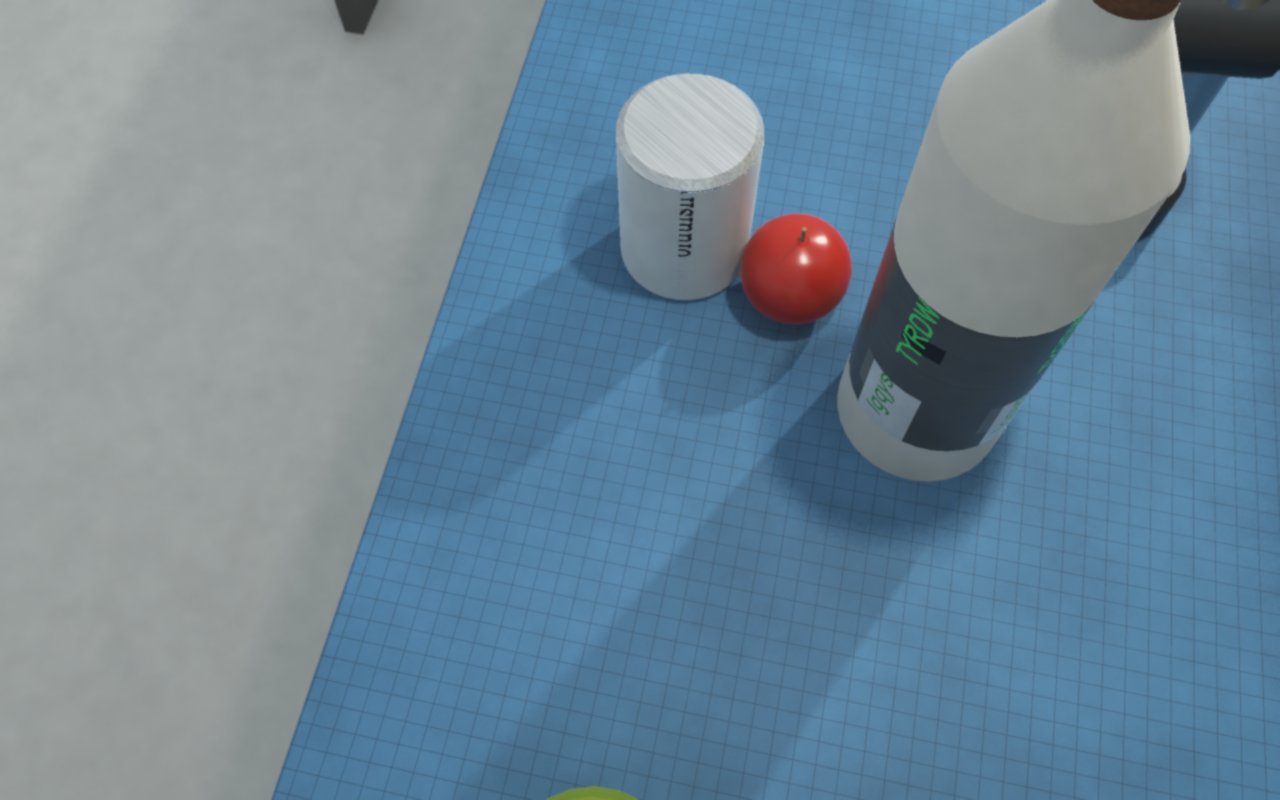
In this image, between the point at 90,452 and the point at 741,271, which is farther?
the point at 90,452

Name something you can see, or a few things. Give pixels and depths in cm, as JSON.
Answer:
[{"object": "can", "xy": [687, 183], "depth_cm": 53.1}]

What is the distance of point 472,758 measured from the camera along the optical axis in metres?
0.52

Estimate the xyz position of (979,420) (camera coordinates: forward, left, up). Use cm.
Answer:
(51.1, -15.8, -1.0)

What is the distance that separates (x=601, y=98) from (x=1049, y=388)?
32.3cm

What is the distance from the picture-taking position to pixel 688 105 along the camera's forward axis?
1.805 ft

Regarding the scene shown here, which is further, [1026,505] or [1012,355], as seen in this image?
[1026,505]

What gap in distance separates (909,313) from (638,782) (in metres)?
0.25

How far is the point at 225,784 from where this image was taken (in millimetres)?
1418

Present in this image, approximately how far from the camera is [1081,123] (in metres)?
0.35

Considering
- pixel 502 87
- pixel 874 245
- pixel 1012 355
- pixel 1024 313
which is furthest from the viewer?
pixel 502 87

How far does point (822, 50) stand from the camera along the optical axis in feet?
2.33

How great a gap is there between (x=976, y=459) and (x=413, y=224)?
1.38 metres

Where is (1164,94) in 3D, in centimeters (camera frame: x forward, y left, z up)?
(34.9, -16.7, 9.7)

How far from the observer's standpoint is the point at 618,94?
0.69 metres

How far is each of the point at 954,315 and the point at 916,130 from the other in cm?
28.0

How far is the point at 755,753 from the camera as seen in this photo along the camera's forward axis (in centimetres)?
51.9

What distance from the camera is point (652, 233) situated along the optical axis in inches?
22.56
